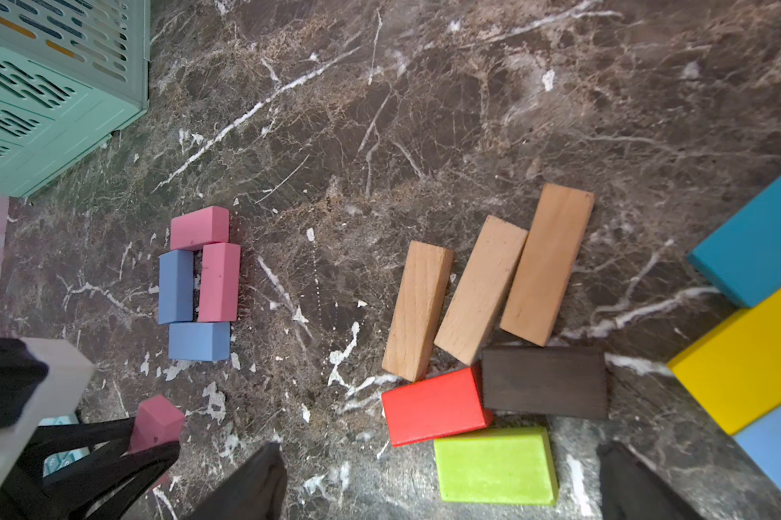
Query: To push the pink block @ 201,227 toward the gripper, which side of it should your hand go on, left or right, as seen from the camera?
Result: Left
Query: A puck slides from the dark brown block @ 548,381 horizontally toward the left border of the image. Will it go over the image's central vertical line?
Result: Yes
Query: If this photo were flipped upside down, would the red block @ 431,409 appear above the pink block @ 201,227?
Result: Yes
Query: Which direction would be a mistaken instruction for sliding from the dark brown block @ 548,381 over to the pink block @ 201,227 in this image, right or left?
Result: Right
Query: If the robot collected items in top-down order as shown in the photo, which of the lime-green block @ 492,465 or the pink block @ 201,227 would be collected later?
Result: The lime-green block
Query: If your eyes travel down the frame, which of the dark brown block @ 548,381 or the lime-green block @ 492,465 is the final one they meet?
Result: The lime-green block
